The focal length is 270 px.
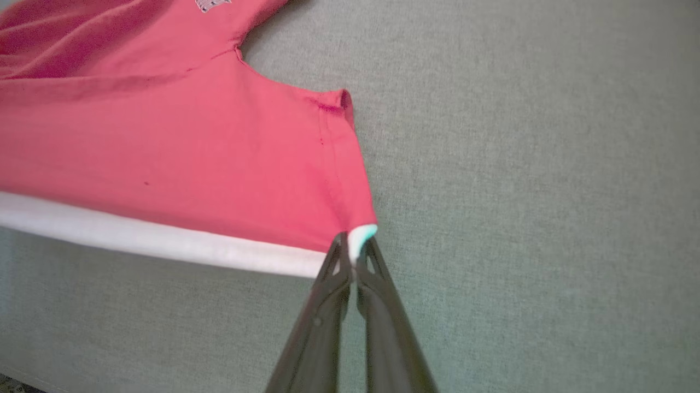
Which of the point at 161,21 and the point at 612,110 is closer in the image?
the point at 612,110

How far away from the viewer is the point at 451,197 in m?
0.18

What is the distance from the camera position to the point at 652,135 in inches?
7.22

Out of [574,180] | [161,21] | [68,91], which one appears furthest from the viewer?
[161,21]

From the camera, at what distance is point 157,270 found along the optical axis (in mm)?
185

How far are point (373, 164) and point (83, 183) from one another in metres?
0.20

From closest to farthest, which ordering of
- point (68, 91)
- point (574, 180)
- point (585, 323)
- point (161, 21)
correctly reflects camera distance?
point (585, 323), point (574, 180), point (68, 91), point (161, 21)

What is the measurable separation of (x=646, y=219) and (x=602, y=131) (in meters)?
0.07

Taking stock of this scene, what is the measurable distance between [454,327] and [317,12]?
270 mm

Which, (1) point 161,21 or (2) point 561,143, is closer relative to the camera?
(2) point 561,143

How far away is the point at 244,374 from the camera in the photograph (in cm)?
17.1

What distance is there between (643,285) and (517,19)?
0.727ft

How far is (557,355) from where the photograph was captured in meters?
0.15

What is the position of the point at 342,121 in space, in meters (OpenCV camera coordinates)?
(-0.005, -0.064, 0.177)

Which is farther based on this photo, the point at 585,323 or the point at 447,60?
the point at 447,60

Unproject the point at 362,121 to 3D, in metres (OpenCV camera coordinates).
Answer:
(0.009, -0.070, 0.195)

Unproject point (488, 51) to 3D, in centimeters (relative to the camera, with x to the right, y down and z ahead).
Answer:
(10.8, -13.1, 20.8)

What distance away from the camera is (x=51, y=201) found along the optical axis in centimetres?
17.3

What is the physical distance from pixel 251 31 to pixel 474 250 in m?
0.25

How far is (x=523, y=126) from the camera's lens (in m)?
0.19

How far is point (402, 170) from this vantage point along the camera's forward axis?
18.4 centimetres

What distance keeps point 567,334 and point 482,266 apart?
6.2 cm

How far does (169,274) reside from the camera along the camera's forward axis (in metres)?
0.18
